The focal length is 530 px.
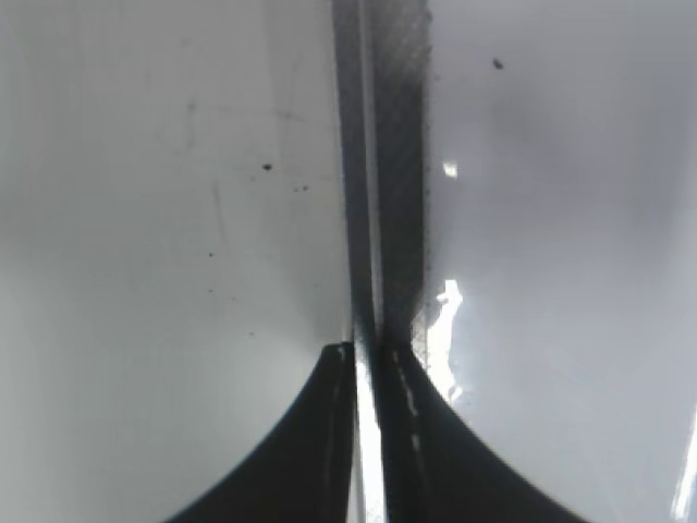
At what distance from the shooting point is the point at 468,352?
128 mm

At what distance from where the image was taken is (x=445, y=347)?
12.7 cm

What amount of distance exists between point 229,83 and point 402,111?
0.114ft

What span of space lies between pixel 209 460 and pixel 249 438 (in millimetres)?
14

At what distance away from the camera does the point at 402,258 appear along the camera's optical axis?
119mm

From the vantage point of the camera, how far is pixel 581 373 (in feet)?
0.427

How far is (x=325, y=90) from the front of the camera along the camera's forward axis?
106mm

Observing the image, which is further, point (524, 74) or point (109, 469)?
point (109, 469)

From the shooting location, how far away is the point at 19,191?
111mm

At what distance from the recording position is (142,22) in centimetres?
10.1

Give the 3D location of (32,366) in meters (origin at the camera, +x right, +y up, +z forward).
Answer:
(-0.078, -0.030, 0.133)

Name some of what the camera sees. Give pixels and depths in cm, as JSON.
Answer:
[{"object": "dark frame strip", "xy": [399, 165], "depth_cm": 11.1}]

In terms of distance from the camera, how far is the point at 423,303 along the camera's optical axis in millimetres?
123

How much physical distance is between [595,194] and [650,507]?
0.092m

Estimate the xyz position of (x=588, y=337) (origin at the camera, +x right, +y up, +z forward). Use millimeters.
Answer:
(56, -22, 126)

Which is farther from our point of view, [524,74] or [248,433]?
[248,433]

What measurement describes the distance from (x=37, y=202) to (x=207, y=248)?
0.121ft
